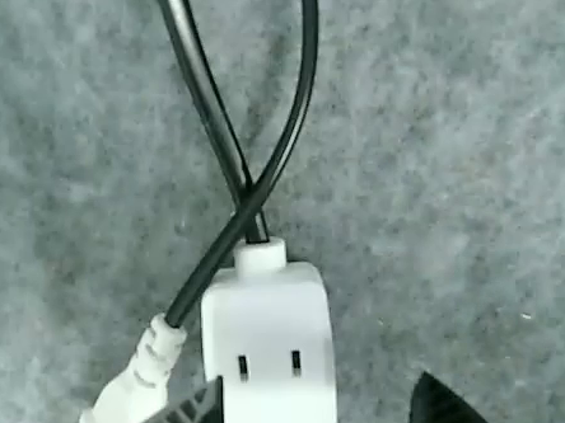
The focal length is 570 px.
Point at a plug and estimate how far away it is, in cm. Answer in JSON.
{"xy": [267, 341], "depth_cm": 13.4}
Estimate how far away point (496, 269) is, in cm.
15.4
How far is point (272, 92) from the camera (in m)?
0.135
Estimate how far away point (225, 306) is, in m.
0.131
